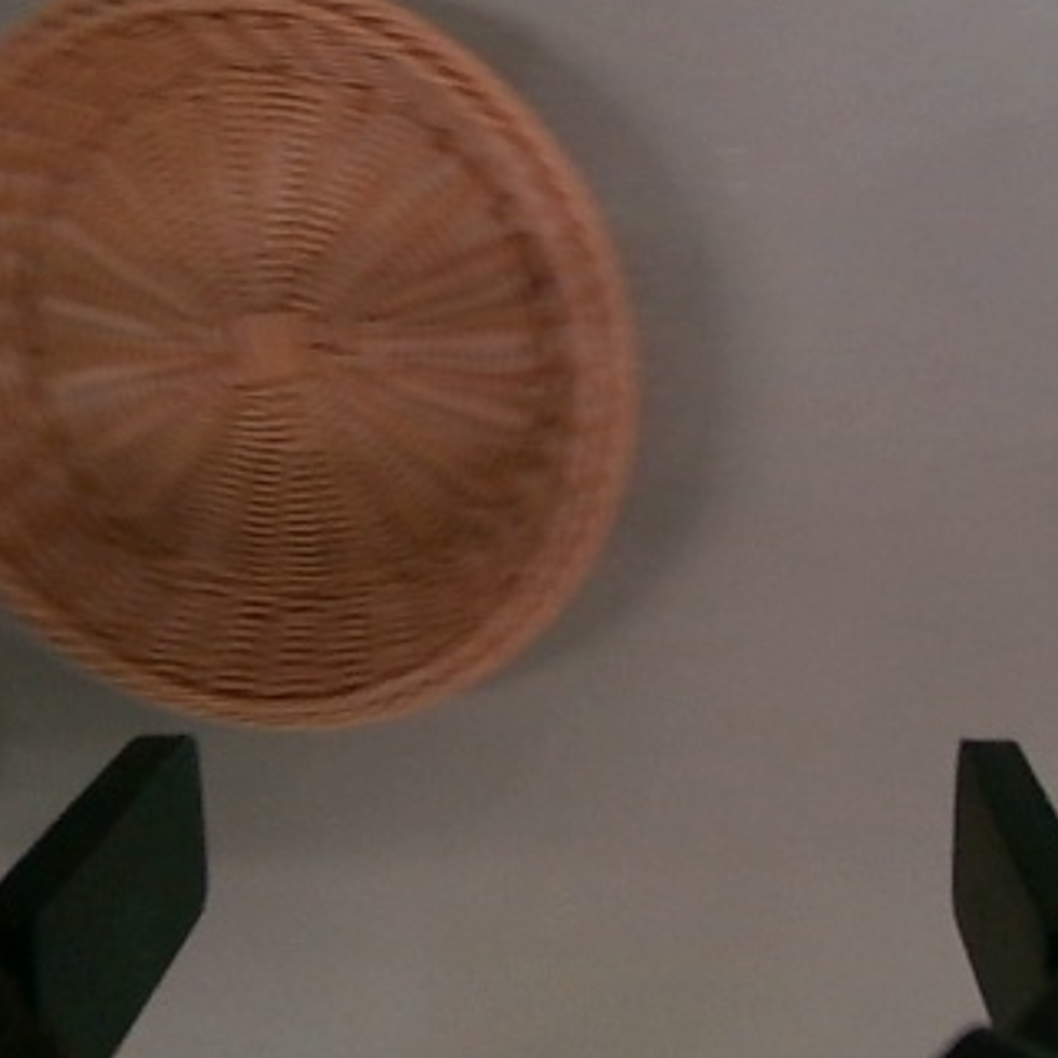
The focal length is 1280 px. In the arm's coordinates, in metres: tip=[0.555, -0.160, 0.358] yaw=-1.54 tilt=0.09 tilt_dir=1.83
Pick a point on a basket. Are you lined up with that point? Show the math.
Basket: pixel (255, 324)
Spot straight below the gripper: (729, 308)
Offset right in the image ≈ -0.190 m
Offset up in the image ≈ -0.004 m
Image right, in the arm's axes = (cos(yaw), sin(yaw)) = (cos(-1.54), sin(-1.54)) = (0.031, -1.000)
Image up, in the arm's axes = (-sin(yaw), cos(yaw)) = (1.000, 0.031)
Move = offset right * image right + offset up * image up = -0.190 * (0.031, -1.000) + (-0.004) * (1.000, 0.031) = (-0.010, 0.190) m
New position = tip + move = (0.555, -0.160) + (-0.010, 0.190) = (0.545, 0.030) m
Distance to move = sqrt((-0.010)^2 + 0.190^2) = 0.190 m
Lined up (within 0.02 m)? 0.190 >= 0.02, so no
